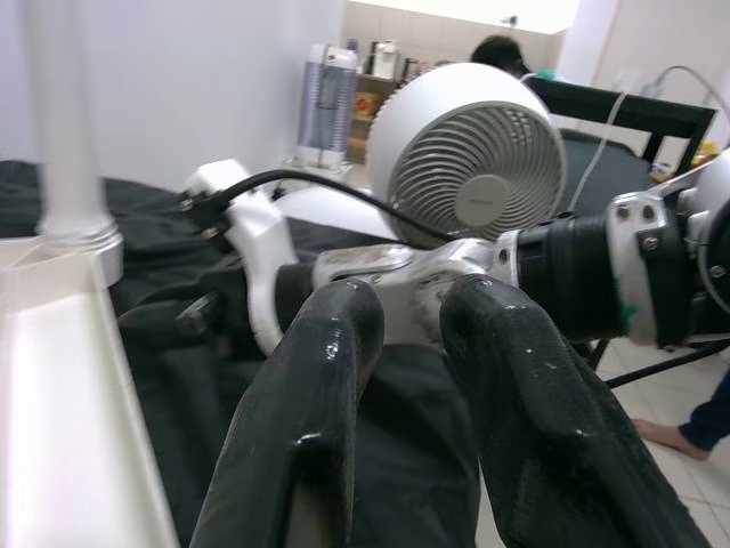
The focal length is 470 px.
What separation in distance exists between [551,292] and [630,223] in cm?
4.0

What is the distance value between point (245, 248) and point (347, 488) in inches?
7.19

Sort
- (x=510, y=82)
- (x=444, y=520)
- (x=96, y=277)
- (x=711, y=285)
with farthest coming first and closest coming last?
(x=510, y=82), (x=96, y=277), (x=444, y=520), (x=711, y=285)

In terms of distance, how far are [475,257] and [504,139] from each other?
37.3cm

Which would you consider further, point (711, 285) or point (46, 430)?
point (46, 430)

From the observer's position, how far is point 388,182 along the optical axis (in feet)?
1.854

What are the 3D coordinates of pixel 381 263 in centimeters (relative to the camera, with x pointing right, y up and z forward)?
(0.6, 0.4, 22.4)

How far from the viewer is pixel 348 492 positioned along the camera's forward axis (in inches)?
2.56

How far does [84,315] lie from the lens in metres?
0.334

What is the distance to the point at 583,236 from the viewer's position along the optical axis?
0.187 metres

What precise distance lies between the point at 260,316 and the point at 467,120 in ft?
1.257

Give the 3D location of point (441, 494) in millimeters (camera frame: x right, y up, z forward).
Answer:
(39, -119, 243)

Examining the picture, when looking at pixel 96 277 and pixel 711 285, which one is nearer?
pixel 711 285

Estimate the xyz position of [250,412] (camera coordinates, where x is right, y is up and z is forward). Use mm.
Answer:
(-16, -19, 63)

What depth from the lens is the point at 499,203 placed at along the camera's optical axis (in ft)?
1.914

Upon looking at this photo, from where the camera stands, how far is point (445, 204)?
578mm

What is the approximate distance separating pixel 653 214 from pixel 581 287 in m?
0.038

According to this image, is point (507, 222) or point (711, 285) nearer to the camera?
point (711, 285)

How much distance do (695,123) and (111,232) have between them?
4.275ft

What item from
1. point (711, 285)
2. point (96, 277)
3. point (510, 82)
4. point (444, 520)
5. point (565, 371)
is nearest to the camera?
point (565, 371)

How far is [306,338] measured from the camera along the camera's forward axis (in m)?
0.071

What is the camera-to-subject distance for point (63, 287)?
1.127 feet

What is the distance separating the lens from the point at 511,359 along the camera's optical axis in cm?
6.5
